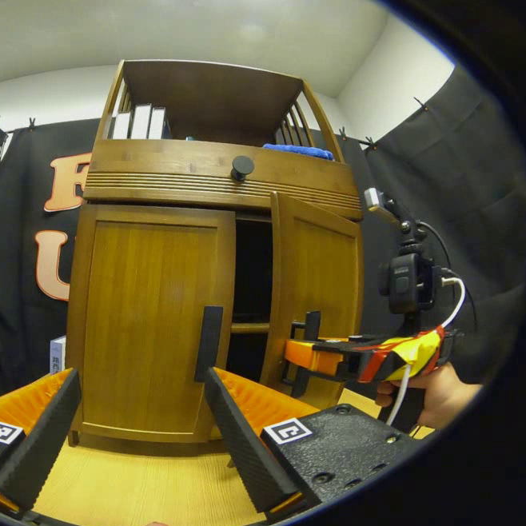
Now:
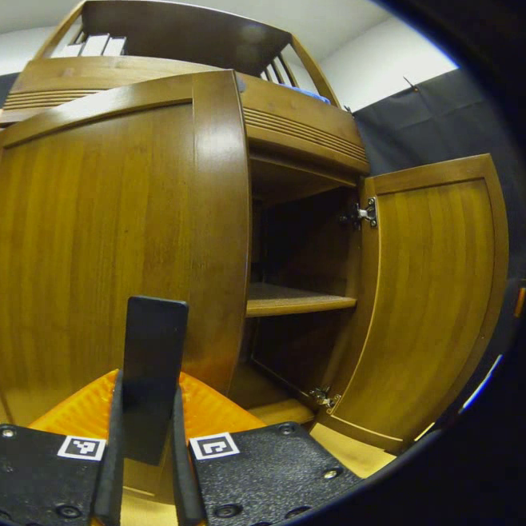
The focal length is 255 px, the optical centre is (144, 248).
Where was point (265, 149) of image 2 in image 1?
[270, 213]
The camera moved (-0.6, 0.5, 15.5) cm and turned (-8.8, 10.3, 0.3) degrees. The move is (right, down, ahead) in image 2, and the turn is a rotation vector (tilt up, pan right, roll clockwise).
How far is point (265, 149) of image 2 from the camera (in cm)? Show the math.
In image 1: (270, 213)
Lens distortion: too large to triangulate
Depth ≈ 28.7 cm
